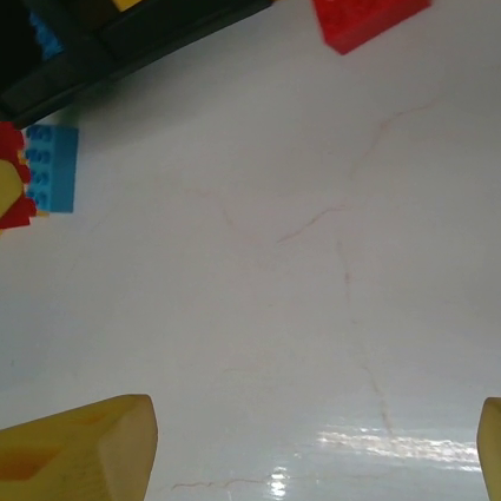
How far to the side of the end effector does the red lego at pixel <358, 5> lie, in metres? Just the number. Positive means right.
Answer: +0.018
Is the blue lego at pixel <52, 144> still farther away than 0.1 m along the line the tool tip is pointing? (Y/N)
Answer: Y
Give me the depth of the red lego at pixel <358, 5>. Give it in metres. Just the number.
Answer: 0.202
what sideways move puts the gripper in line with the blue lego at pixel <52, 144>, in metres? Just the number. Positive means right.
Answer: -0.190
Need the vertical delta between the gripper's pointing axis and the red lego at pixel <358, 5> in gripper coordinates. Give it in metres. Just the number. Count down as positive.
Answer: -0.079
